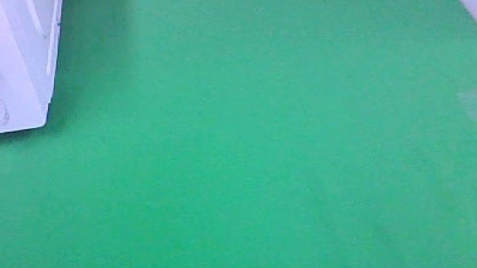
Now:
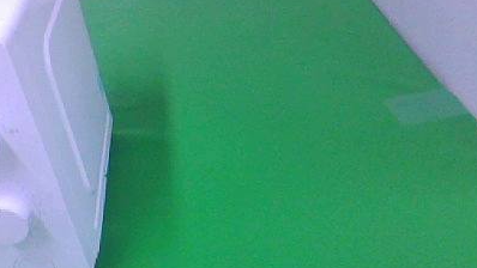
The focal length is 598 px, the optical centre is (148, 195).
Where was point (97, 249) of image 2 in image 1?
[50, 95]
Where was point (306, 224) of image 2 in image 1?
[262, 72]
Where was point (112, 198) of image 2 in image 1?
[65, 48]
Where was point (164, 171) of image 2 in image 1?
[120, 22]
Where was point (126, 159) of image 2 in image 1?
[80, 10]
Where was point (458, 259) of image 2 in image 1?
[406, 102]
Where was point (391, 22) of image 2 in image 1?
out of view
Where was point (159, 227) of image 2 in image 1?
[114, 77]
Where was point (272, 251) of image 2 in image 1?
[227, 98]
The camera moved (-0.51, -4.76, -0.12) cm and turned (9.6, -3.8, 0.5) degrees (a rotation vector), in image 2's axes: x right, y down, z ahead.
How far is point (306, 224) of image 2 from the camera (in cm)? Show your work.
In image 1: (262, 72)
Lens distortion: small
With the camera's turn undone = (262, 72) rotated by (-9.6, 3.8, -0.5) degrees = (300, 172)
Parallax in y = 172 − 224 = -52 px
Pixels from centre = 172 − 195 = -23 px
Depth = (focal length × move down − pixels from centre × move ahead) ÷ parallax = (598 × (-4.76) − (-23) × (-0.12)) ÷ (-52) = (-2846.48 − 2.76) ÷ (-52) = -2849.24 ÷ (-52) = 54.8 cm
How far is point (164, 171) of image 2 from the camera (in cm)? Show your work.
In image 1: (120, 22)
Lens distortion: small
With the camera's turn undone = (120, 22) rotated by (-9.6, 3.8, -0.5) degrees = (159, 127)
Parallax in y = 127 − 171 = -44 px
Pixels from centre = 127 − 195 = -68 px
Depth = (focal length × move down − pixels from centre × move ahead) ÷ parallax = (598 × (-4.76) − (-68) × (-0.12)) ÷ (-44) = (-2846.48 − 8.16) ÷ (-44) = -2854.64 ÷ (-44) = 64.9 cm
